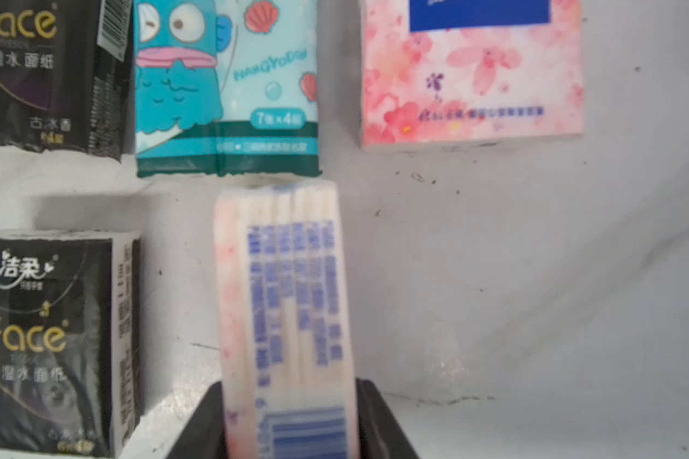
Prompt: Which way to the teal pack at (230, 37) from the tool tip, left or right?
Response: left

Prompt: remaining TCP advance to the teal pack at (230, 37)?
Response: 39 millimeters

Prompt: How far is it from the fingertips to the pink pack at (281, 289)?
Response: 42 millimeters

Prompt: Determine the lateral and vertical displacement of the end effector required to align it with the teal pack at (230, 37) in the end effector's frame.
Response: 17 millimeters to the left, then 79 millimeters up

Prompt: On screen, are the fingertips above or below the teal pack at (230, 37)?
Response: below

